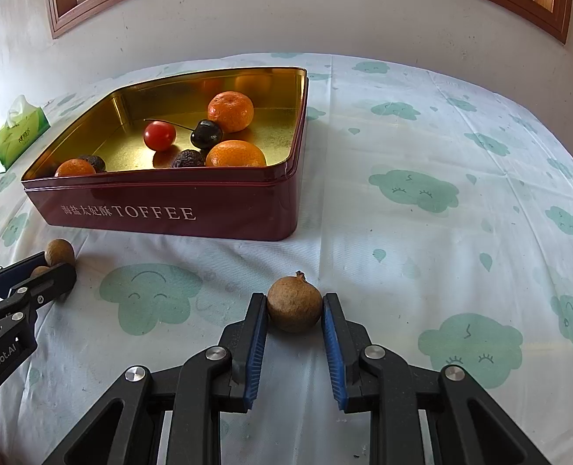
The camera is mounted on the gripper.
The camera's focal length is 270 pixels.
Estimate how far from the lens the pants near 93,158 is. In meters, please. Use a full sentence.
The camera can't see the pants from here.
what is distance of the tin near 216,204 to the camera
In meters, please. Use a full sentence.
The tin near 216,204 appears at a camera distance of 0.137 m.
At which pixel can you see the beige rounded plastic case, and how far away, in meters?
I'd need a view that shows the beige rounded plastic case, and this one doesn't.
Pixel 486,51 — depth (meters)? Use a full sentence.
The distance from the camera to pixel 486,51 is 0.389 m.
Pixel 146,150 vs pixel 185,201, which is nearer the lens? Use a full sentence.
Between pixel 146,150 and pixel 185,201, the one more in the foreground is pixel 185,201.
